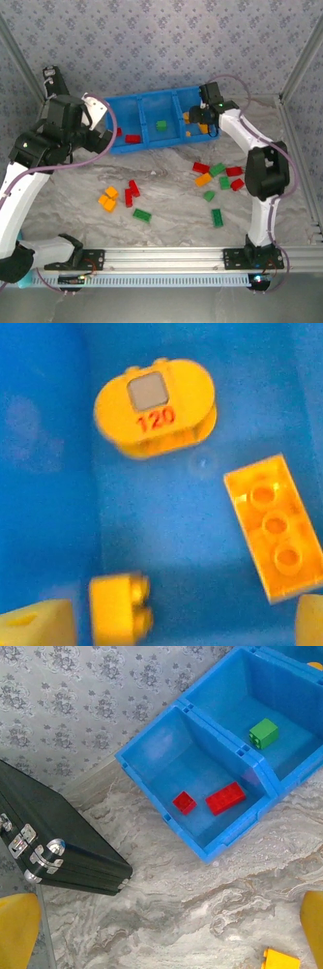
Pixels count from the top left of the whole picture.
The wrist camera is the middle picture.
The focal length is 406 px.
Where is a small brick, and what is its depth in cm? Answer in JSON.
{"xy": [120, 609], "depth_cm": 18.9}
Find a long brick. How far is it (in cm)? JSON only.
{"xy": [278, 526], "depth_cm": 19.8}
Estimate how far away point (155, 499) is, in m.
0.230
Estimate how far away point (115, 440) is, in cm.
20.7
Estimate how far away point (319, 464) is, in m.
0.214
